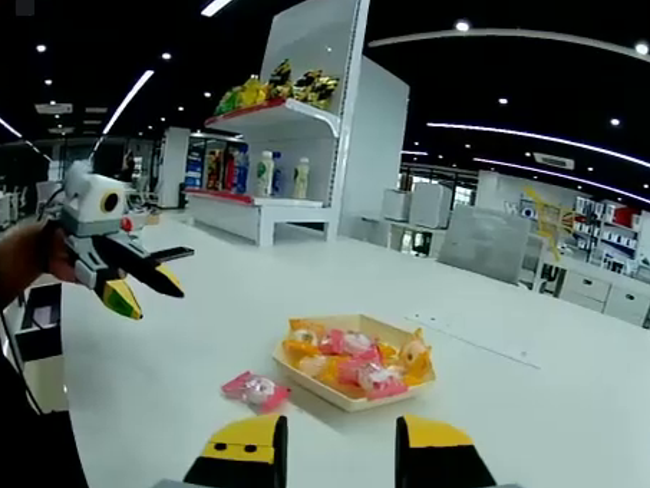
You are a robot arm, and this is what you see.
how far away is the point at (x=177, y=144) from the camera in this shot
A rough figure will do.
247 in
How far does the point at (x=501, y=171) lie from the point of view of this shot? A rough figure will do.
214 in
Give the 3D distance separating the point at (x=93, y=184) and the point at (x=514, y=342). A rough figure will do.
28 in
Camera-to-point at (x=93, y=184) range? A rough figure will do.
10 in
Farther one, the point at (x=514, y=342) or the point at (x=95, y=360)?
the point at (x=514, y=342)
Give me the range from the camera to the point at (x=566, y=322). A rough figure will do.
24 in
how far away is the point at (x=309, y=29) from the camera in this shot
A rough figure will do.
51 in
